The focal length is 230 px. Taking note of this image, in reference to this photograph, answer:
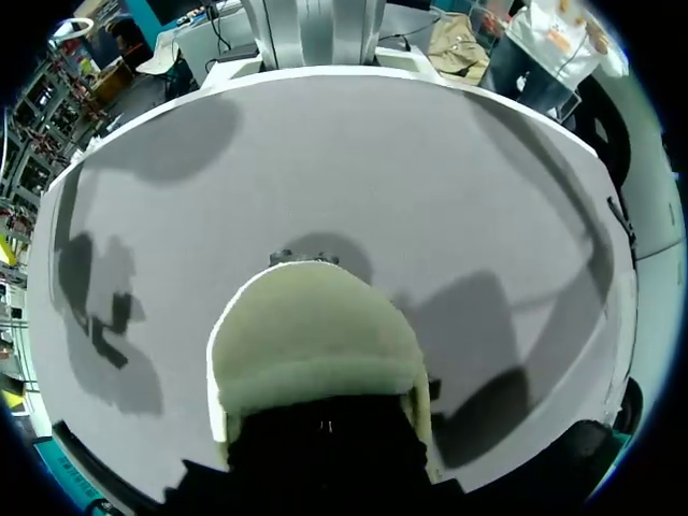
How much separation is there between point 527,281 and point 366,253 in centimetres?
16.3

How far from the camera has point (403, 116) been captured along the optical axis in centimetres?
19.8

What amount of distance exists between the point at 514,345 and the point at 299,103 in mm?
319

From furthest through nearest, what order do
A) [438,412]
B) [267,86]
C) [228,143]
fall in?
1. [267,86]
2. [228,143]
3. [438,412]

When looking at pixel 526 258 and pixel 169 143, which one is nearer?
pixel 526 258

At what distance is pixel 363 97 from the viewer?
20.4cm

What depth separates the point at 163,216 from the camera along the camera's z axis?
16.8cm

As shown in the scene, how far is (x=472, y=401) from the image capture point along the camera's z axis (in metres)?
0.136

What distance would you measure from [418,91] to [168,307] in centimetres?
35.0

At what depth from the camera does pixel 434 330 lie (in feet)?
0.494

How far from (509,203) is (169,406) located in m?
0.378

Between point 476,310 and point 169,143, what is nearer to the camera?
point 476,310

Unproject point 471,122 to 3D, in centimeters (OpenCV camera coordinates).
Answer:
(16.3, -16.3, 20.3)

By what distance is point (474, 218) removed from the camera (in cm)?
17.2

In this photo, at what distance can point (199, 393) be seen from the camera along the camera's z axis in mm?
134

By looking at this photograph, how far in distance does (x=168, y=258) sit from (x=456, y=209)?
0.831 feet

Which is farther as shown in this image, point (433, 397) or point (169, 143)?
point (169, 143)

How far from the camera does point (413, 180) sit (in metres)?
0.179

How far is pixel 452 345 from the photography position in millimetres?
148

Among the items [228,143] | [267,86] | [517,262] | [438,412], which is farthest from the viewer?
[267,86]

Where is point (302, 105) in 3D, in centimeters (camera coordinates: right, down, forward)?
(-3.6, -15.9, 19.9)

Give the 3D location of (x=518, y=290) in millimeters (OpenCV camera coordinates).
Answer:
(167, 31, 158)
